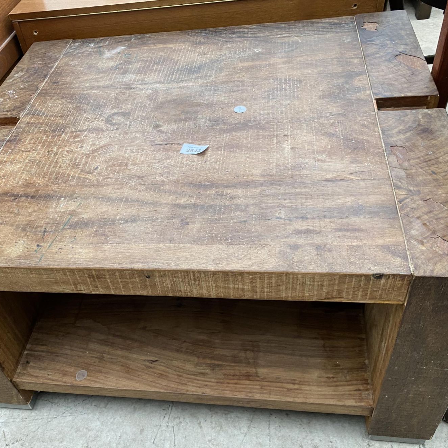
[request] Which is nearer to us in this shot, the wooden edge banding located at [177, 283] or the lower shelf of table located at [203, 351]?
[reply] wooden edge banding
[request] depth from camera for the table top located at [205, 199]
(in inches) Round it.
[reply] 44
